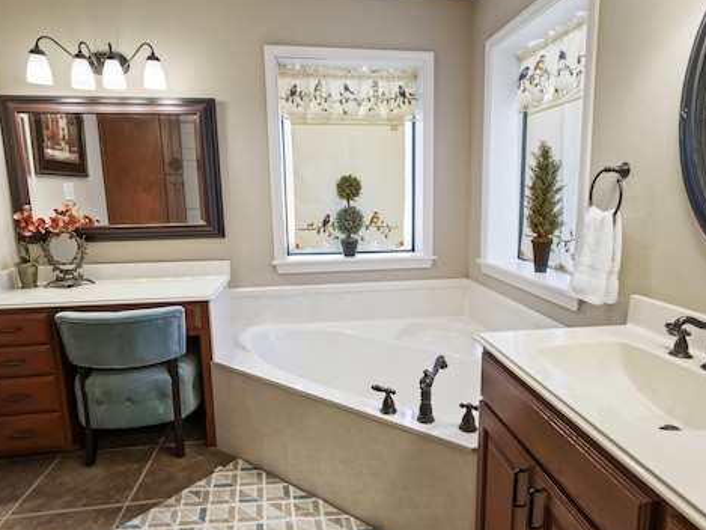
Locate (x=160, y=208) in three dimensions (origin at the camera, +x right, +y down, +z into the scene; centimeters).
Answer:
(-115, -34, 272)

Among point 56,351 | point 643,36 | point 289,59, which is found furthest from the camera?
point 289,59

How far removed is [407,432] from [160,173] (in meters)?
2.07

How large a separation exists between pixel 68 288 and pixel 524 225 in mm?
2650

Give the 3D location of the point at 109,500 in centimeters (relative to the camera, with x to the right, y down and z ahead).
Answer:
(-110, 107, 206)

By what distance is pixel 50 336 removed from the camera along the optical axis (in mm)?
2245

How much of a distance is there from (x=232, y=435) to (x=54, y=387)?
0.91 meters

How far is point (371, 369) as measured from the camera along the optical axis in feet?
8.88

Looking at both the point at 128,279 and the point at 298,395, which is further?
the point at 128,279

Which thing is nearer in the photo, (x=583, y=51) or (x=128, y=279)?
(x=583, y=51)

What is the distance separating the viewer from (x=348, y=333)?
2.77m

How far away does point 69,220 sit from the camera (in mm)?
2570

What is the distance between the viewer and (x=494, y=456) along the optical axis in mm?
1351

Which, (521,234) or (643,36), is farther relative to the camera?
(521,234)

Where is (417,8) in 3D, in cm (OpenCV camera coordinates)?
(40, -157, 268)

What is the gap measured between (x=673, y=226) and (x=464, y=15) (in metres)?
2.02

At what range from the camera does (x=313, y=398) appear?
1.96 m

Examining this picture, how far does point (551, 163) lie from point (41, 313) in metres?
2.62

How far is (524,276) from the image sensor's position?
218 centimetres

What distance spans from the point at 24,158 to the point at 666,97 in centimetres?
310

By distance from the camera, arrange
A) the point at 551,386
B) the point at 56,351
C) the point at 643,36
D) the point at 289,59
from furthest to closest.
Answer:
the point at 289,59 → the point at 56,351 → the point at 643,36 → the point at 551,386

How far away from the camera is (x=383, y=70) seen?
2.79 m

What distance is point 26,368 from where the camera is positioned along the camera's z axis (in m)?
2.26
